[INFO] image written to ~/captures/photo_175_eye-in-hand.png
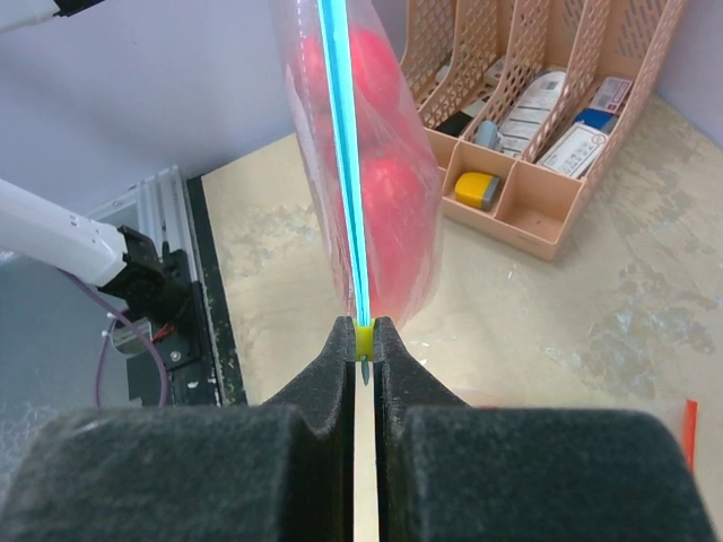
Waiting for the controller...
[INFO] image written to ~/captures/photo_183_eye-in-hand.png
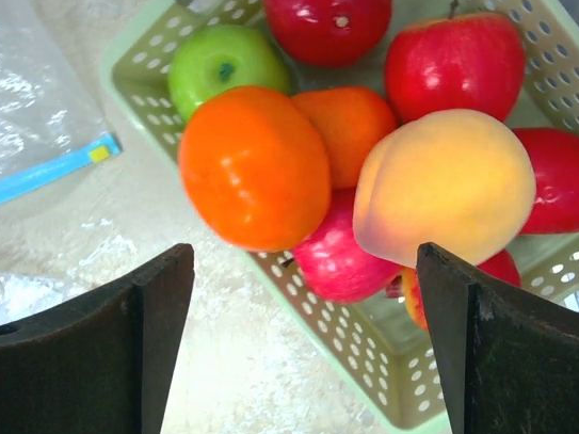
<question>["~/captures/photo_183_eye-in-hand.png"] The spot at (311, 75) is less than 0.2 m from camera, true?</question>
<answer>No</answer>
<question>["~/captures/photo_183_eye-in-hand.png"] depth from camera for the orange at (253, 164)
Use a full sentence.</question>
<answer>The orange at (253, 164) sits 0.184 m from the camera.</answer>
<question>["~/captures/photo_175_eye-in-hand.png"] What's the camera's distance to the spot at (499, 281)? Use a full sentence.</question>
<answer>From the lens, the spot at (499, 281) is about 0.568 m away.</answer>
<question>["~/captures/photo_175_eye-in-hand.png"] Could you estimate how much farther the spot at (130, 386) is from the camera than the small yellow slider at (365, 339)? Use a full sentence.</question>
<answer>Subtracting the depth of the small yellow slider at (365, 339) from that of the spot at (130, 386) gives 0.500 m.</answer>
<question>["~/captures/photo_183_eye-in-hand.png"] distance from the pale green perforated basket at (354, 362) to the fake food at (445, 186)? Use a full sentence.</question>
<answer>In the real scene, the pale green perforated basket at (354, 362) and the fake food at (445, 186) are separated by 0.137 m, point to point.</answer>
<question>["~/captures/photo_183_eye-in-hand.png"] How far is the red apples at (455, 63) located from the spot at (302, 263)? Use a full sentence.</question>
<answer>The red apples at (455, 63) and the spot at (302, 263) are 0.139 m apart.</answer>
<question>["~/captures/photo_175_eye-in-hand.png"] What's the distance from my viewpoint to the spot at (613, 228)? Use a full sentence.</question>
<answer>Seen from the camera, the spot at (613, 228) lies at a depth of 0.563 m.</answer>
